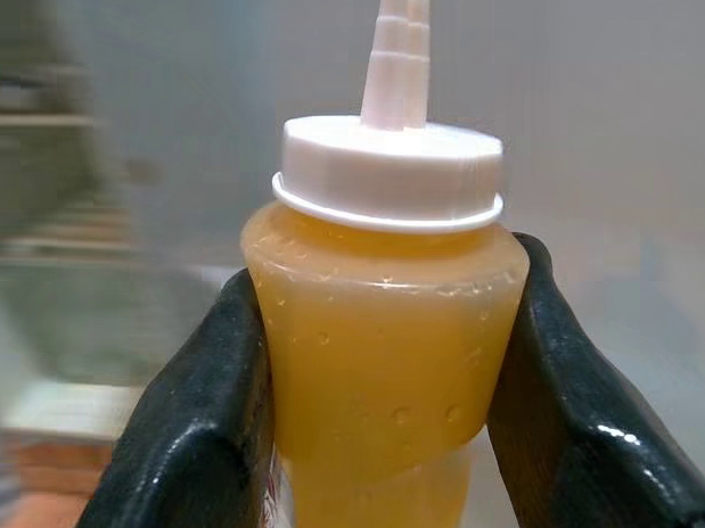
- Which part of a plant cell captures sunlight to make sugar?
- The chloroplast
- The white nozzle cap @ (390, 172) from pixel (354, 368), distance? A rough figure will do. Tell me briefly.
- 3 centimetres
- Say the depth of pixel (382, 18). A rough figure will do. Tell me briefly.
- Close to 6 centimetres.
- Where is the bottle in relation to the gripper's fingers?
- Between the two fingers
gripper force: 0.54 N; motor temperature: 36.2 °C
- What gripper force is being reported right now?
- 0.54 N
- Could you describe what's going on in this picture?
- Two dark, shiny gripper fingers are holding a translucent squeeze bottle with a pale pointed top and orange-yellow contents. Behind it is a plain greyish surface, with blurry shelf-like shapes off to the left.
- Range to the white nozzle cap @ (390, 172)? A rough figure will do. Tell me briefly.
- 6 centimetres from the camera.
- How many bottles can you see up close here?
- There is one bottle up close.
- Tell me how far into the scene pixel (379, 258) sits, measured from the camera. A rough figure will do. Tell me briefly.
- Estimated at 6 centimetres.
